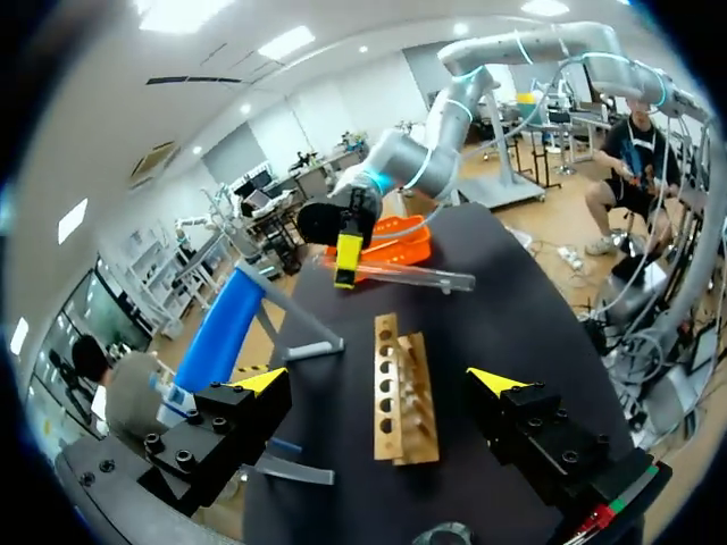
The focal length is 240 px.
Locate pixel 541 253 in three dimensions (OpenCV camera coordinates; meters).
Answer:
(1.191, -0.223, 1.438)

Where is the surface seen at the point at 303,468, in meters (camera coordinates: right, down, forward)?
(-0.107, 0.273, 0.270)

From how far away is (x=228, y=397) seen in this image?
0.065 metres

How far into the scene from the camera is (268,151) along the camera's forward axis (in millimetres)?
4449

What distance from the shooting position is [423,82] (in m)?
3.622

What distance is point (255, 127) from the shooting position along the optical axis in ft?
13.226

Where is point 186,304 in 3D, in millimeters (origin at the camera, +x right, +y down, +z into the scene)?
(-3514, 376, 3472)

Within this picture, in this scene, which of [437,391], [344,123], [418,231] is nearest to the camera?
[437,391]

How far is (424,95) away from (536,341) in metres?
5.386

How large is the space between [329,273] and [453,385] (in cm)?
53.7

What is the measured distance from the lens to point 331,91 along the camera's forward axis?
3666 mm

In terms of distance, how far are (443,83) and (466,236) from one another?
5196 millimetres

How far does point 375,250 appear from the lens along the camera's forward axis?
595 mm

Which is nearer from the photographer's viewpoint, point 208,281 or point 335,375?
point 335,375

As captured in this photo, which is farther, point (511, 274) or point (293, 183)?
point (293, 183)

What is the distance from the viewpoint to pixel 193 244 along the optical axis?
3.987 metres

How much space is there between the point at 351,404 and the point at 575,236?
6.516 feet

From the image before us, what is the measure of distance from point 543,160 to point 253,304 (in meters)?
3.864

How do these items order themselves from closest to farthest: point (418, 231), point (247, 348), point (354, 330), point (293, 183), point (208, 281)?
point (354, 330), point (418, 231), point (247, 348), point (208, 281), point (293, 183)

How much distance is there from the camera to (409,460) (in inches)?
10.99

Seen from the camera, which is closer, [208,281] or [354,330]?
[354,330]

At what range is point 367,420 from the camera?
0.367 metres

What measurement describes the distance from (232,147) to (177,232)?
3.682m
